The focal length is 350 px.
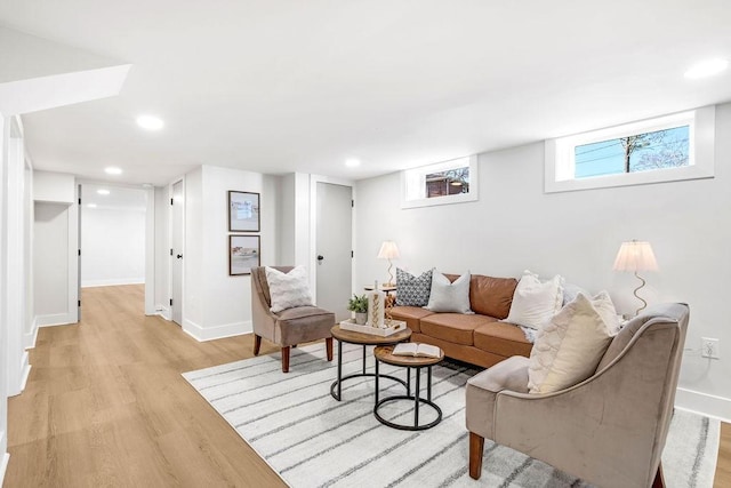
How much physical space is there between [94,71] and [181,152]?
2.09 metres

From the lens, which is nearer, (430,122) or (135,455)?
(135,455)

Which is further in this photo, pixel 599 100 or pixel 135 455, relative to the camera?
pixel 599 100

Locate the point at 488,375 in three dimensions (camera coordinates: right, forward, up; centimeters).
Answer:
(68, 195, -72)

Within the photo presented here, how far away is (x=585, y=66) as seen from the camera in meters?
2.02

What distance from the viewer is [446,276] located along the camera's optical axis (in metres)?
4.10

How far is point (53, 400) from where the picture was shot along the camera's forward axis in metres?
2.73

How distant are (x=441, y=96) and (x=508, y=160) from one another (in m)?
1.61

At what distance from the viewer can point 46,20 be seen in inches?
61.6

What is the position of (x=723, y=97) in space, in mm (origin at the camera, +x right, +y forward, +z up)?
(2455, 2420, 1002)

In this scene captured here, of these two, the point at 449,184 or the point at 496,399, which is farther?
the point at 449,184

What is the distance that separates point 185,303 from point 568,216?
4.82m

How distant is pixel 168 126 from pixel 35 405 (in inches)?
93.4

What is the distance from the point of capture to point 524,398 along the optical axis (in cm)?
165

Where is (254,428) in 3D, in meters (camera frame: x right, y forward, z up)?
(-0.73, 2.32, -1.21)

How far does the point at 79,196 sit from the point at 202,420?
197 inches

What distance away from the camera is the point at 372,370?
3.29 metres

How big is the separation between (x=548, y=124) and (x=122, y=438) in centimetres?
384

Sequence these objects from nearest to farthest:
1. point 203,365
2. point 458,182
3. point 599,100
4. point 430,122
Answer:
point 599,100, point 430,122, point 203,365, point 458,182

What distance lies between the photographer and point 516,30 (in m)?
1.67

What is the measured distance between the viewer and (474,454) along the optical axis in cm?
183

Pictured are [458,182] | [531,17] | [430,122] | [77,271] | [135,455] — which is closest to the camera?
[531,17]

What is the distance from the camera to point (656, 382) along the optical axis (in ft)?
4.34
